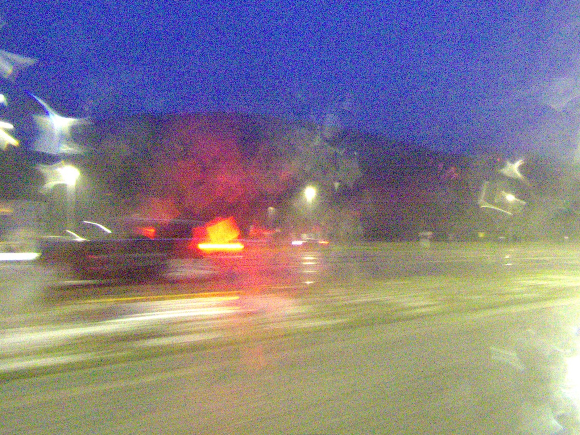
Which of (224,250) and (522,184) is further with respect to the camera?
(522,184)

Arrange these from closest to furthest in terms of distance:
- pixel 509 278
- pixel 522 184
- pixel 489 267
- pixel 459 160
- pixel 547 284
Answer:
pixel 547 284
pixel 509 278
pixel 489 267
pixel 522 184
pixel 459 160

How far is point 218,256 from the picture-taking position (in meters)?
8.76

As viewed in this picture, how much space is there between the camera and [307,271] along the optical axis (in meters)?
9.99

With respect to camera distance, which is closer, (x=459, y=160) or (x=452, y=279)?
(x=452, y=279)

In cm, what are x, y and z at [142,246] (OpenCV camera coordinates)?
(-318, 60, 798)

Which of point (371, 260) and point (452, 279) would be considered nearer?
point (452, 279)

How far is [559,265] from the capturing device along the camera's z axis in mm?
11130

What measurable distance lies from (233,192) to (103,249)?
3013 mm

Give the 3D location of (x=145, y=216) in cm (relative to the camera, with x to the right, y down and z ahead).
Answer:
(-326, -1, 830)

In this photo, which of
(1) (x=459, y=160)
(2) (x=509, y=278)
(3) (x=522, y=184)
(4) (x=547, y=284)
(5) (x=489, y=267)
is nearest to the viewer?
(4) (x=547, y=284)

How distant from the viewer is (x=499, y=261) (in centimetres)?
1343

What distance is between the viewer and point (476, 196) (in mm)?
30460

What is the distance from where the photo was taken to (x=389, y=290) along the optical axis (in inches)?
279

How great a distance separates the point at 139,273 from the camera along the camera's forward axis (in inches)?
313

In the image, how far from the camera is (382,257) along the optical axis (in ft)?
48.4

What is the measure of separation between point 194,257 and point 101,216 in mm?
2044

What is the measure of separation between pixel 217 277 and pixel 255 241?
1107 centimetres

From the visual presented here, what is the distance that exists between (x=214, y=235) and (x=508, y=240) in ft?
87.3

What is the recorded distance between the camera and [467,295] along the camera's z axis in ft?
22.1

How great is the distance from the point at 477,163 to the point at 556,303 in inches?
1185

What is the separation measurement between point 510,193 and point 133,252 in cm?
3540

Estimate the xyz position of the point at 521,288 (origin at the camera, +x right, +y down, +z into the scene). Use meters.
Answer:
(5.04, 1.50, 7.47)
